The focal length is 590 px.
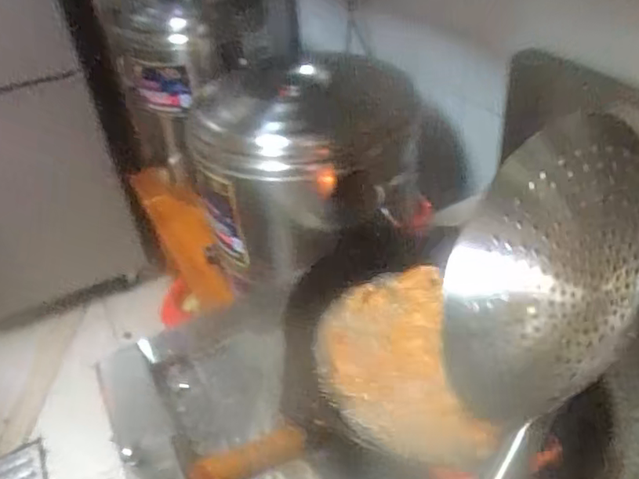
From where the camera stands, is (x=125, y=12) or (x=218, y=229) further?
(x=125, y=12)

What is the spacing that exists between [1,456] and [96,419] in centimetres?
23.9

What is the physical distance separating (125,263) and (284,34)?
3.438 ft

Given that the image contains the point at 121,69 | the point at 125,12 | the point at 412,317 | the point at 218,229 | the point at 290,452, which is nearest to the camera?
the point at 290,452

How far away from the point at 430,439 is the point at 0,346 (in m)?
1.57

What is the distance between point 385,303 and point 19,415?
1309 millimetres

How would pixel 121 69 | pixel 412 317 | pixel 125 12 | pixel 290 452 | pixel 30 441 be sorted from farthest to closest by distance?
pixel 30 441 > pixel 121 69 > pixel 125 12 > pixel 412 317 > pixel 290 452

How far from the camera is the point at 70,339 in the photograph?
71.54 inches

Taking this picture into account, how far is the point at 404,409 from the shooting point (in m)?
0.66

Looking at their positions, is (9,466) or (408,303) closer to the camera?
(408,303)

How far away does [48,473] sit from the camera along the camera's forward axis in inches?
59.17

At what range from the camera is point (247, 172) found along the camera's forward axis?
957mm

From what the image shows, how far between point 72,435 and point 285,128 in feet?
3.72

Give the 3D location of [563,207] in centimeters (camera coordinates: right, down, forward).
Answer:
(23.6, -3.1, 56.8)

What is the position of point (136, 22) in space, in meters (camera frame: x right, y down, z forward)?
(-0.388, -0.459, 1.247)

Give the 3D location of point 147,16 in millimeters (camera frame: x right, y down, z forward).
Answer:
(-354, -459, 1211)

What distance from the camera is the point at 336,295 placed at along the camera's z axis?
2.660ft

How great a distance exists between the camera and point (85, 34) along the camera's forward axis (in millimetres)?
1452

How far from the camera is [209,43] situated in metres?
1.19

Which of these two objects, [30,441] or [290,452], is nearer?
[290,452]

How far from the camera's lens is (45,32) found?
1.54 meters

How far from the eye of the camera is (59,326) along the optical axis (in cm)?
184.6

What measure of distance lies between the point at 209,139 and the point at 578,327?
0.66m
